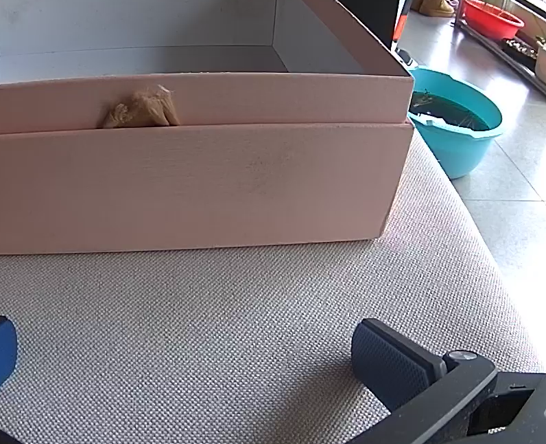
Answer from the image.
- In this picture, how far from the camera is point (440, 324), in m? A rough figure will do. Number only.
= 0.17
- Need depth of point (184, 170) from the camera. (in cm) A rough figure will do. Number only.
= 16
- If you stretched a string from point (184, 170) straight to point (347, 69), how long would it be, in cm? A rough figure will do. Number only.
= 9
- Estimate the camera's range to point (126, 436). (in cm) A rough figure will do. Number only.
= 13
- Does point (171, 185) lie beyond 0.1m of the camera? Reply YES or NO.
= YES
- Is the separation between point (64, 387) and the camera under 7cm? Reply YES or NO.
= NO
